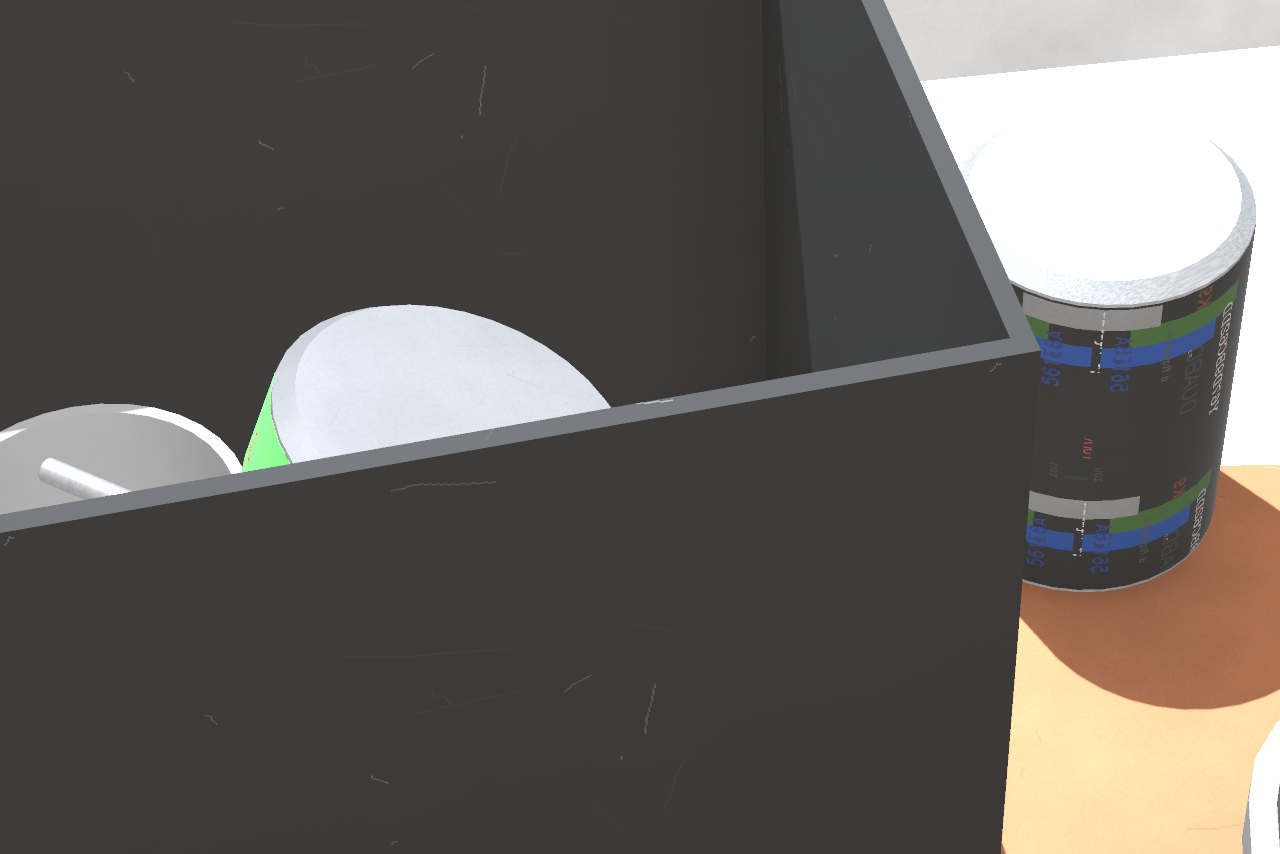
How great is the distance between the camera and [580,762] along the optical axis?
552 millimetres

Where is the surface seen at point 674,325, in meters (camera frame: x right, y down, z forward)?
(0.009, -0.027, 0.748)

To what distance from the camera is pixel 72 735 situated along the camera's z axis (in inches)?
20.35

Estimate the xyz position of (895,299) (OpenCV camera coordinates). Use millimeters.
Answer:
(53, -26, 590)

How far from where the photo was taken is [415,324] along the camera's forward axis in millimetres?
643

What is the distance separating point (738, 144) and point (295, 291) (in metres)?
0.117

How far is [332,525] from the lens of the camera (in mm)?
493

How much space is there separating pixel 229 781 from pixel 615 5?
227mm

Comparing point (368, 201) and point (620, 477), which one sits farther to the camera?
point (368, 201)

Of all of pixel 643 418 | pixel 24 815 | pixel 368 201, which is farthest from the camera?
pixel 368 201

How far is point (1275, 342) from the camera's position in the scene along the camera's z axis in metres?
0.815

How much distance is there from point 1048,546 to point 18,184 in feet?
0.900

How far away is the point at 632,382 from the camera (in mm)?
760

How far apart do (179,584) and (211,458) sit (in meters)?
0.173

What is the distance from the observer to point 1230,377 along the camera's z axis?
719mm

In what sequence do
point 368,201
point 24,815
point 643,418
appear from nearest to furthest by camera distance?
point 643,418, point 24,815, point 368,201

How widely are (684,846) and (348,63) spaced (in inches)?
8.18

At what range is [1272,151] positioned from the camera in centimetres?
87.4

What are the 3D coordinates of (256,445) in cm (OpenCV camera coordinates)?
(-8.3, 0.4, 62.0)

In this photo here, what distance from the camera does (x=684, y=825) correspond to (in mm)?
573

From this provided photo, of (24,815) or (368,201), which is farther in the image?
(368,201)

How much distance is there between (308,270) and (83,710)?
0.217 metres

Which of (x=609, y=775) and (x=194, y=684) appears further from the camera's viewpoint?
(x=609, y=775)
